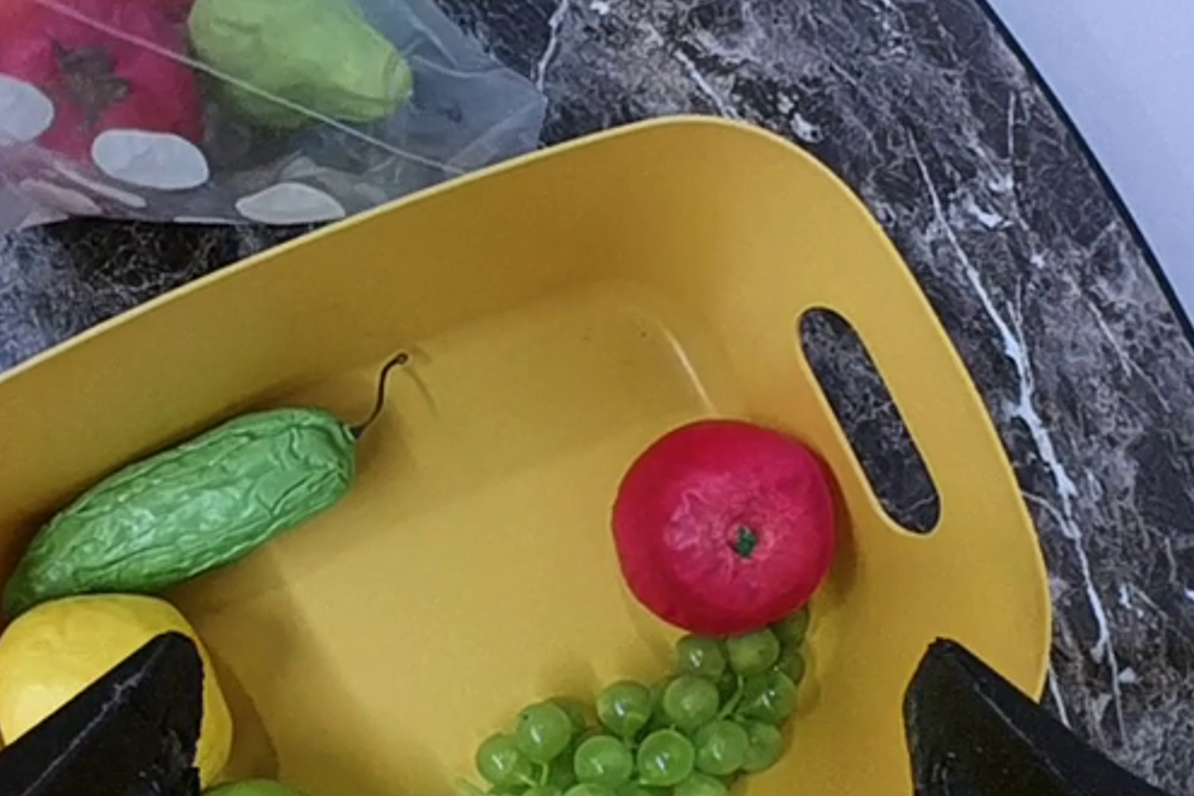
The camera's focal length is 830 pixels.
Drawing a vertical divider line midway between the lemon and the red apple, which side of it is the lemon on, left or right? Left.
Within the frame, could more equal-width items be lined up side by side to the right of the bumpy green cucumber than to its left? Yes.
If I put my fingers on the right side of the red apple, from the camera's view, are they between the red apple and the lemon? No.
